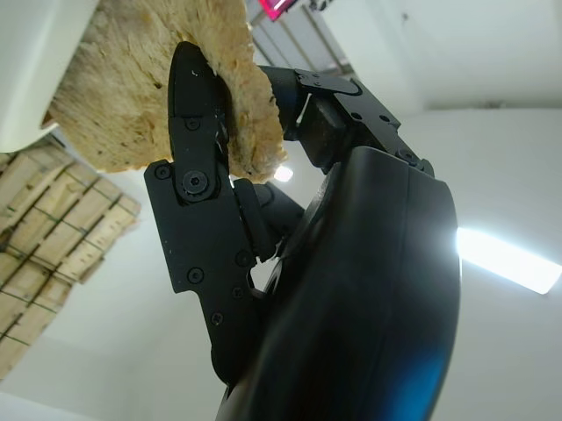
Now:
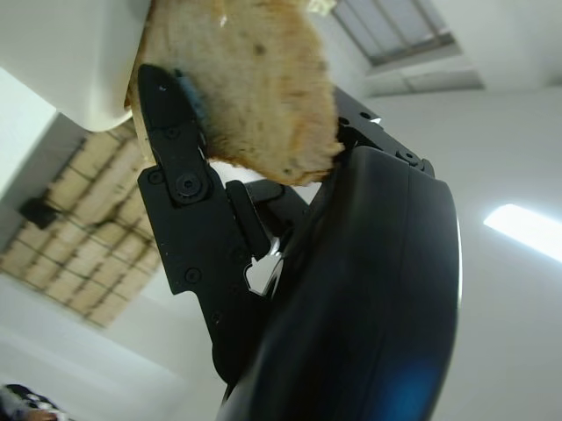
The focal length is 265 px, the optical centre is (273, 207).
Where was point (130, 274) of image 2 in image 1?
[29, 313]
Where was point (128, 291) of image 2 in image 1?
[28, 333]
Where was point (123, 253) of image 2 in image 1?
[17, 289]
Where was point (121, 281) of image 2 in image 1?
[18, 323]
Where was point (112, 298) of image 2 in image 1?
[8, 344]
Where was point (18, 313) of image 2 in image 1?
out of view
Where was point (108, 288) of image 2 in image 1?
[2, 332]
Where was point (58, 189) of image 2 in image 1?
out of view
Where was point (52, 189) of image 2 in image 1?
out of view
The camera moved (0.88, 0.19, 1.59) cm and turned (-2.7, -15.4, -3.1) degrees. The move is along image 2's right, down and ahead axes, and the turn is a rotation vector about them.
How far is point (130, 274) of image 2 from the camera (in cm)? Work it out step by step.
Match in image 1: (29, 313)
Lens distortion: too large to triangulate
Depth ≈ 322.8 cm
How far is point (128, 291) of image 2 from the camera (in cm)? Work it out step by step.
Match in image 1: (28, 333)
Lens distortion: too large to triangulate
Depth ≈ 330.8 cm
